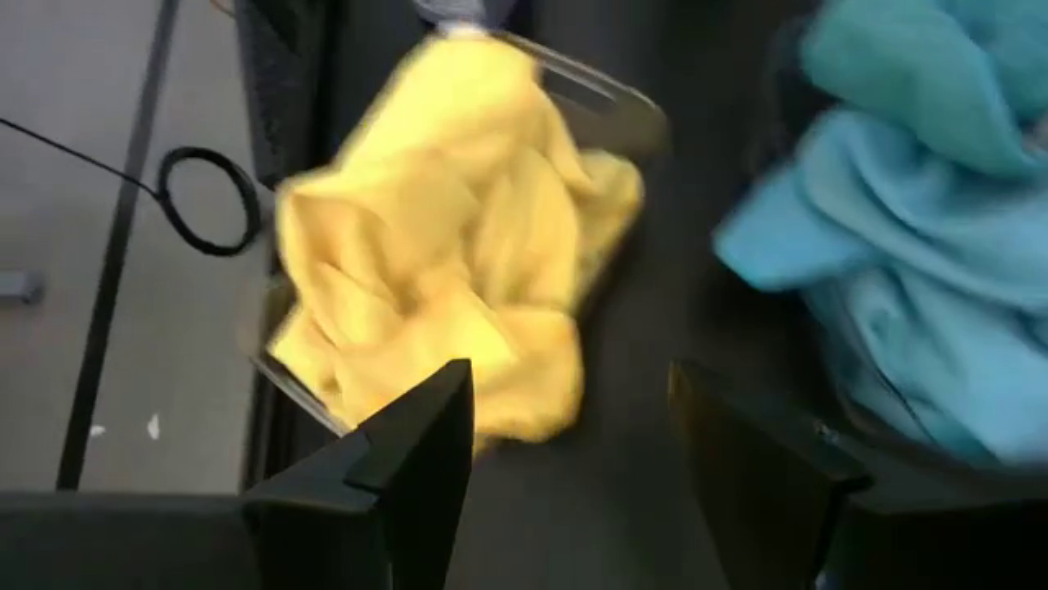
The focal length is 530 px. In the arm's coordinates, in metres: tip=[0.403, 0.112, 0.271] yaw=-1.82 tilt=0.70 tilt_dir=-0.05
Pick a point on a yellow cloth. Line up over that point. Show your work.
Yellow cloth: pixel (434, 186)
Going straight down, the gripper lands at: (611, 455)
Offset right in the picture ≈ -0.073 m
Offset up in the picture ≈ 0.116 m
Picture right, in the arm's axes = (cos(yaw), sin(yaw)) = (cos(-1.82), sin(-1.82)) = (-0.247, -0.969)
Picture up, in the arm's axes = (-sin(yaw), cos(yaw)) = (0.969, -0.247)
Move = offset right · picture right + offset up · picture up = -0.073 · (-0.247, -0.969) + 0.116 · (0.969, -0.247) = (0.130, 0.042) m
Goal = tip + move = (0.403, 0.112) + (0.130, 0.042) = (0.533, 0.154) m
Distance to move = √(0.130² + 0.042²) = 0.137 m
Lined up before moving (within 0.02 m)? 0.137 ≥ 0.02, so no
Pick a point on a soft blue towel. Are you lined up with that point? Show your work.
Soft blue towel: pixel (896, 222)
Going straight down, the gripper lands at: (611, 455)
Offset right in the picture ≈ 0.145 m
Offset up in the picture ≈ 0.100 m
Picture right, in the arm's axes = (cos(yaw), sin(yaw)) = (cos(-1.82), sin(-1.82)) = (-0.247, -0.969)
Picture up, in the arm's axes = (-sin(yaw), cos(yaw)) = (0.969, -0.247)
Move = offset right · picture right + offset up · picture up = 0.145 · (-0.247, -0.969) + 0.100 · (0.969, -0.247) = (0.061, -0.165) m
Goal = tip + move = (0.403, 0.112) + (0.061, -0.165) = (0.464, -0.053) m
Distance to move = √(0.061² + (-0.165)²) = 0.176 m
Lined up (within 0.02 m)? 0.176 ≥ 0.02, so no
